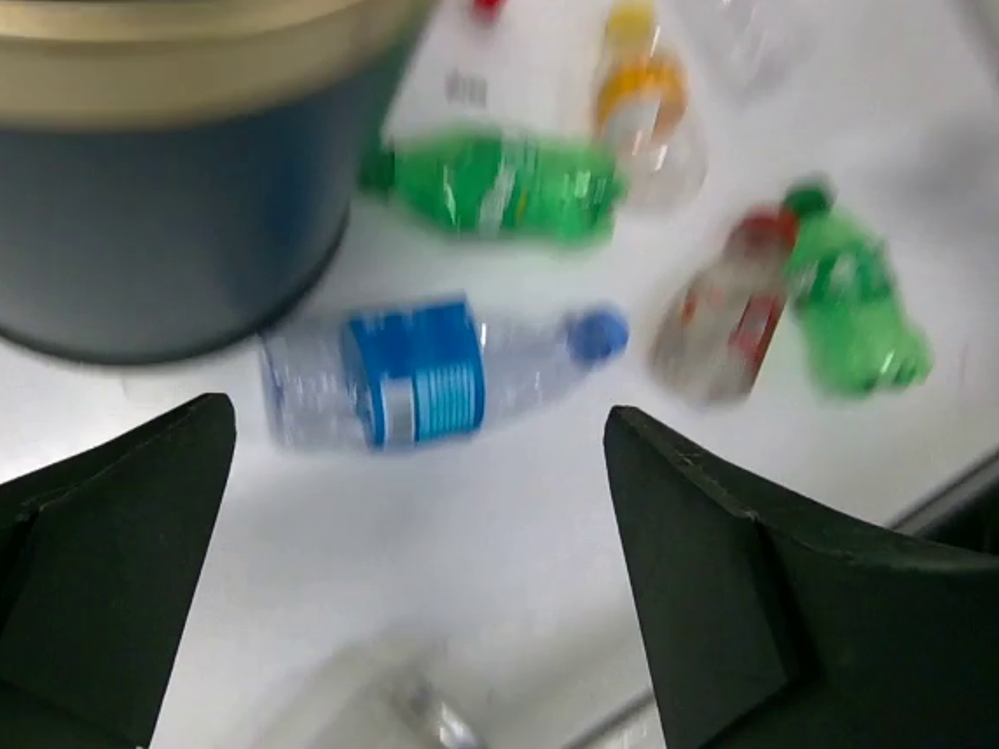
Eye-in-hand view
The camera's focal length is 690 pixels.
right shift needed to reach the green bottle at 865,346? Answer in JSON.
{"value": true}
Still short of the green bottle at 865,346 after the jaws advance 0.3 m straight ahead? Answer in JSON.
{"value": false}
